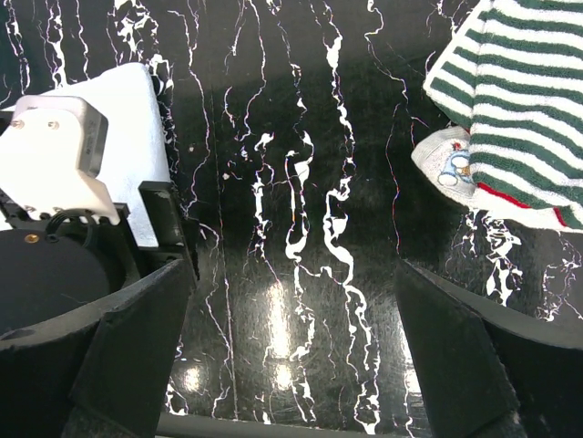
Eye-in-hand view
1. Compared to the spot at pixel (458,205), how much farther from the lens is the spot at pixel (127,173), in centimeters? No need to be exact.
about 8 cm
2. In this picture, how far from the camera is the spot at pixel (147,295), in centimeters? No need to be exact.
about 11 cm
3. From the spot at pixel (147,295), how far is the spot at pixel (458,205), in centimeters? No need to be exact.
about 27 cm
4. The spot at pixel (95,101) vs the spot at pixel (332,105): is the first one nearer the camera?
no
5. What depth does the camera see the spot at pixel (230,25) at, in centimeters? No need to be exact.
about 35 cm
